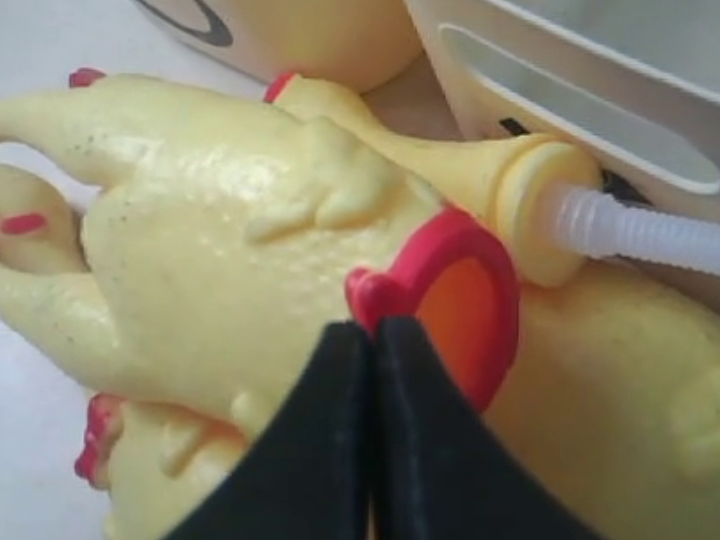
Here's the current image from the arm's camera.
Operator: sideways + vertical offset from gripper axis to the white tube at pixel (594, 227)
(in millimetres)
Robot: Shift 57mm right and 23mm down.
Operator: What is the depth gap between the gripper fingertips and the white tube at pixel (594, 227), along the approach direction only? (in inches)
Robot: 3.8in forward.
